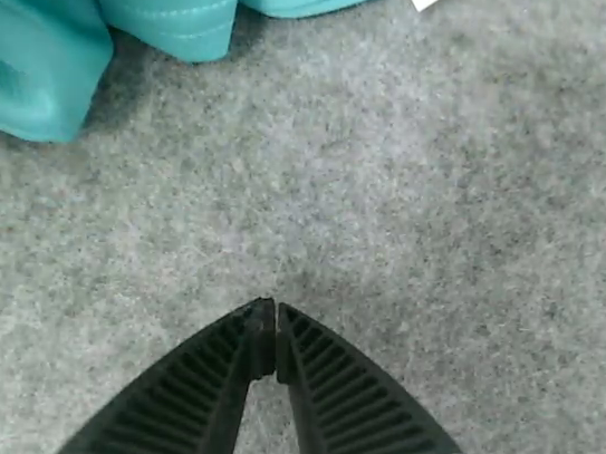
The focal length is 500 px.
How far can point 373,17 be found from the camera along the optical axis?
14.9 cm

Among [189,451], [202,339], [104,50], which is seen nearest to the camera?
[189,451]

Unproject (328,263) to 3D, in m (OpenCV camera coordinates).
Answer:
(0.007, 0.010, 0.141)

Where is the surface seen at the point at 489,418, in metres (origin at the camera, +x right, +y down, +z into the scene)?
(0.051, 0.053, 0.138)

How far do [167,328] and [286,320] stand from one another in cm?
3.8

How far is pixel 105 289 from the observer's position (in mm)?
138

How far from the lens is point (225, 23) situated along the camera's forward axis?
0.131m

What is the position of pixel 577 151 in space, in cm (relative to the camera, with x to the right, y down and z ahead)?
(8.0, -2.2, 14.6)

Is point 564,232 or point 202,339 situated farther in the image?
point 564,232

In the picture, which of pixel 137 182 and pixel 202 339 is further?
pixel 137 182

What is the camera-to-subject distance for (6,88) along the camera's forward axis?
122 millimetres

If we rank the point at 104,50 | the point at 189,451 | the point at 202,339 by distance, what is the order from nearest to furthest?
1. the point at 189,451
2. the point at 202,339
3. the point at 104,50

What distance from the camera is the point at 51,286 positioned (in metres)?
0.138

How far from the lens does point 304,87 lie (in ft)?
0.479

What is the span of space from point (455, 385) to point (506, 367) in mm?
15

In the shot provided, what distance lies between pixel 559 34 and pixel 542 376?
0.100 metres

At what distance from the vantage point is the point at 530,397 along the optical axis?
0.139 meters

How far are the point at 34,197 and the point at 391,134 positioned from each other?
101 millimetres

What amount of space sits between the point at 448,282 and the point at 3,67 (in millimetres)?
125

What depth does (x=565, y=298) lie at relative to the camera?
142mm

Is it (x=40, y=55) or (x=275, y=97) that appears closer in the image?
(x=40, y=55)

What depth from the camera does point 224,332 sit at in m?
0.112

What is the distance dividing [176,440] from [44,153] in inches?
3.76
